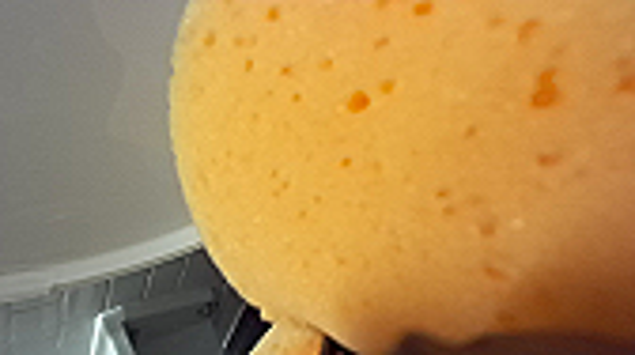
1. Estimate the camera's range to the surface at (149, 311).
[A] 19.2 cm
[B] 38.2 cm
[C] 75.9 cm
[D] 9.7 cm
C
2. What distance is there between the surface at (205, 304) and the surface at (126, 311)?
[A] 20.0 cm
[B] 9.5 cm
A
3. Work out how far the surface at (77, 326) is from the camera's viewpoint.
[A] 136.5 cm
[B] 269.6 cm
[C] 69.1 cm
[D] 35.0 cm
C
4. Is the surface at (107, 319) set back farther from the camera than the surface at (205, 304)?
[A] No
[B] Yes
A
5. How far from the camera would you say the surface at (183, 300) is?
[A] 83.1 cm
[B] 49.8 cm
A
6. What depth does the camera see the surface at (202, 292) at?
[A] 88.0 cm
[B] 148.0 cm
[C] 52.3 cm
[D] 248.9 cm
A
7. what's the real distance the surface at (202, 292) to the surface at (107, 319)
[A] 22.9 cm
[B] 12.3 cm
A
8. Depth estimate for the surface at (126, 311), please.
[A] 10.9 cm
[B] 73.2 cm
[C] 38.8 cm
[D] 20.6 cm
B
